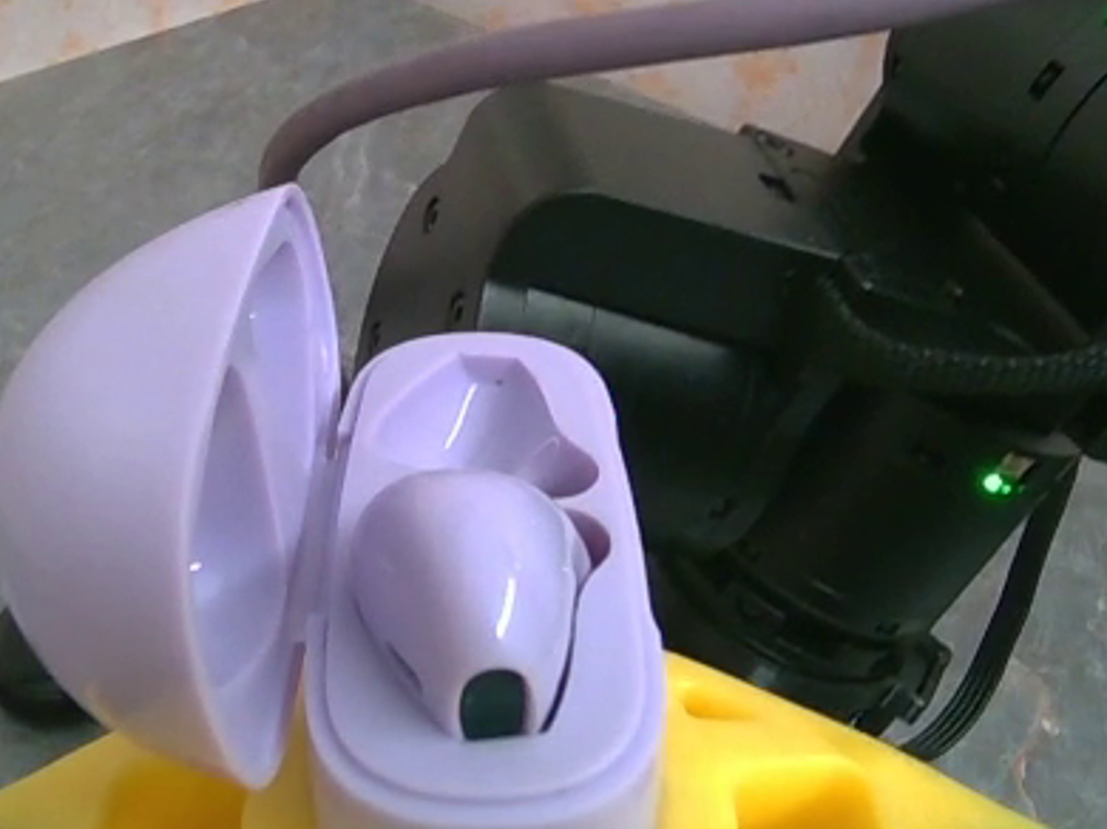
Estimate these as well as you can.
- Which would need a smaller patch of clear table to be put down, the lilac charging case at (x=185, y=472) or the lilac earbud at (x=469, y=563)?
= the lilac earbud
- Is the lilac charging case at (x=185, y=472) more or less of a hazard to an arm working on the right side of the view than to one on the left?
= less
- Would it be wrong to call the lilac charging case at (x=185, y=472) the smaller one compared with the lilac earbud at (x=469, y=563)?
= yes
